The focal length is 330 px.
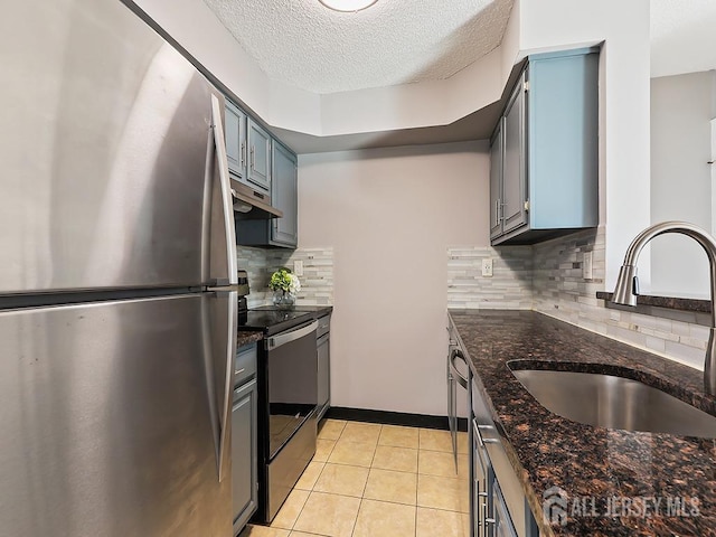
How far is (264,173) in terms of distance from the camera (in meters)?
2.24

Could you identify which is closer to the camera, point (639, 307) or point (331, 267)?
point (639, 307)

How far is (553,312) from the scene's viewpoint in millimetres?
2051

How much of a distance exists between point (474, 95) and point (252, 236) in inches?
67.4

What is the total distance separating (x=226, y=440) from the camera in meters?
0.91

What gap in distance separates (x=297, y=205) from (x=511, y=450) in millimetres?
2521

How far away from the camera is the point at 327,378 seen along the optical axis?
104 inches

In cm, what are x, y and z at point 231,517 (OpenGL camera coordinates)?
(-36, -71, -94)

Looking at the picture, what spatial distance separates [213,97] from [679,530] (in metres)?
1.15

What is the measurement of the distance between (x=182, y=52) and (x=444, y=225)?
1.92m

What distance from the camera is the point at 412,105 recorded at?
227 cm

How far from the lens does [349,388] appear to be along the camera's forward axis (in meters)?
2.69

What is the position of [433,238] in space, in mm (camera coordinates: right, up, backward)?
(587, 230, -2574)

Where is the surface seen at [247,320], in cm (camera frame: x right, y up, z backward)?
(-61, -29, -183)

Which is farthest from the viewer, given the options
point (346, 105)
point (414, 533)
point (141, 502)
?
point (346, 105)

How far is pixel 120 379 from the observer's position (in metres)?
0.60

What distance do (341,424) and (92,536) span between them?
2212 millimetres

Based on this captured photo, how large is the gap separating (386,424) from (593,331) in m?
1.65

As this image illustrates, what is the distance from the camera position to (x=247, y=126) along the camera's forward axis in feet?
6.59

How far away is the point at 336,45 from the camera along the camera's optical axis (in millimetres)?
1855

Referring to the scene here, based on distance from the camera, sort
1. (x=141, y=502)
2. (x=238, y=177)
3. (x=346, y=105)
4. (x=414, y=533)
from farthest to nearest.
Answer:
(x=346, y=105) > (x=238, y=177) > (x=414, y=533) > (x=141, y=502)

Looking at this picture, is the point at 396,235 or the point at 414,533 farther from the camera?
the point at 396,235
